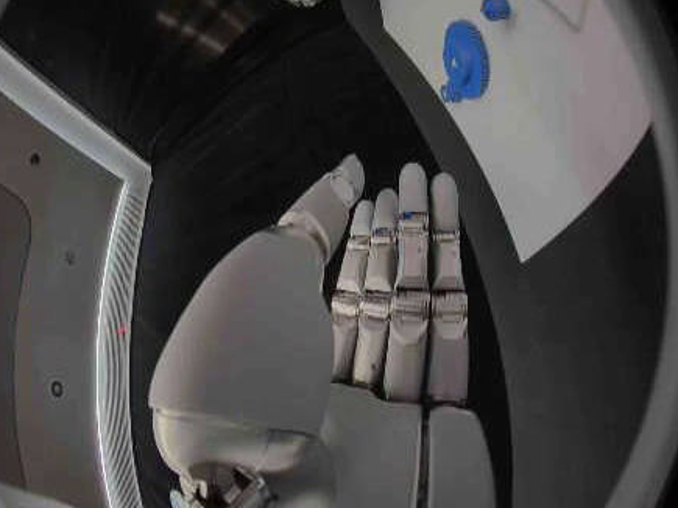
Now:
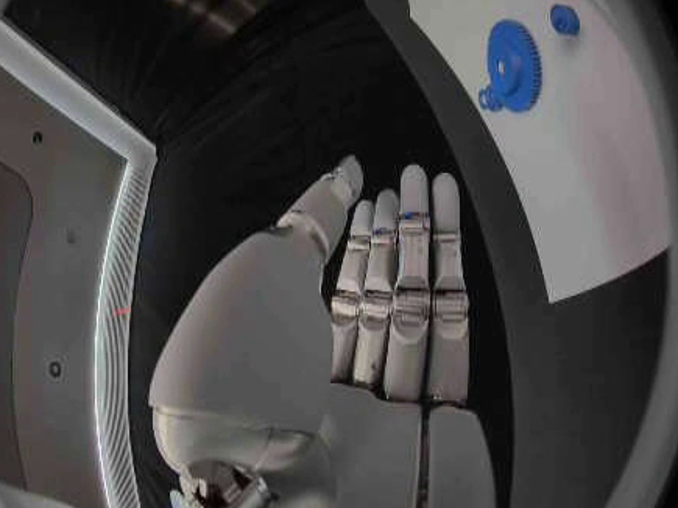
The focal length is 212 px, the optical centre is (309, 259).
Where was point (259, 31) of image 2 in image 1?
[248, 49]
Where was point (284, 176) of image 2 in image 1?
[277, 187]
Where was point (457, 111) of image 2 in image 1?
[428, 108]
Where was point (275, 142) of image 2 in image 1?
[267, 155]
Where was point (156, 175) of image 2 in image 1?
[152, 193]
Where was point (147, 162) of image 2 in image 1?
[143, 182]
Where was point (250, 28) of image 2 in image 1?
[239, 47]
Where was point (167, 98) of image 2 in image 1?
[161, 118]
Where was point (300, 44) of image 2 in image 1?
[287, 59]
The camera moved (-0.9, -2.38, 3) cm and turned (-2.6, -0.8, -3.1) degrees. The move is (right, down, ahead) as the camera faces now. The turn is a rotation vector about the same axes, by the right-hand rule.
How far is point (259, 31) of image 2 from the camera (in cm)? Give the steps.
Same point in image 1: (248, 49)
Lens distortion: too large to triangulate
Depth by eye ≈ 86.7 cm
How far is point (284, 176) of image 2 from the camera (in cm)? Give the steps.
Same point in image 1: (277, 187)
Lens distortion: too large to triangulate
Depth by eye ≈ 83.2 cm
